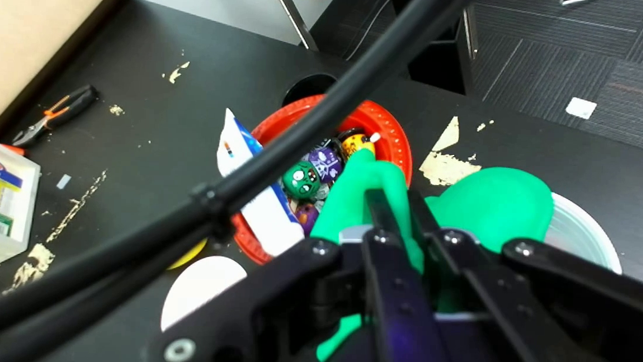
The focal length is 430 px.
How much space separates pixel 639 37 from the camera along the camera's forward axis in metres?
1.18

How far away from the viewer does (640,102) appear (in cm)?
111.1

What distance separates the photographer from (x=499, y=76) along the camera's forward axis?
4.255ft

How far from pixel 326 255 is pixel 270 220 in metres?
0.22

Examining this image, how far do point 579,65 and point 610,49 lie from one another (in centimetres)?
8.6

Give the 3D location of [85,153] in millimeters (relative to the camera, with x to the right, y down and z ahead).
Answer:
(-333, -39, 600)

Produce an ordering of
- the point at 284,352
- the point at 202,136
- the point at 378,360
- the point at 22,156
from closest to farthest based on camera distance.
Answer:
the point at 378,360 < the point at 284,352 < the point at 202,136 < the point at 22,156

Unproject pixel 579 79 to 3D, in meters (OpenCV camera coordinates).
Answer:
(0.711, -0.281, 1.198)

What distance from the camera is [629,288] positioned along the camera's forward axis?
10.5 cm

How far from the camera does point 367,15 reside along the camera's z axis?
1.63 meters

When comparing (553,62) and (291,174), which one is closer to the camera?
(291,174)

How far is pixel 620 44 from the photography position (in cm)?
119.5

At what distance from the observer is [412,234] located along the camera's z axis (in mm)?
150

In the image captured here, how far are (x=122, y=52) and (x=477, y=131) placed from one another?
0.56 meters

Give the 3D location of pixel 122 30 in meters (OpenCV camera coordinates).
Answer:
(-0.335, -0.253, 0.714)

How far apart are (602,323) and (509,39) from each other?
4.627ft

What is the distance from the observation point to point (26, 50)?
688 mm

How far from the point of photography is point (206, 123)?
534 millimetres

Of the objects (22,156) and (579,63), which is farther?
(579,63)

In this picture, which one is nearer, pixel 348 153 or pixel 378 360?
pixel 378 360

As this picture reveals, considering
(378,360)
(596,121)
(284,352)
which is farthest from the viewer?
(596,121)

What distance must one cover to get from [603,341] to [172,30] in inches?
26.79

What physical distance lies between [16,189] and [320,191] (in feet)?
1.50
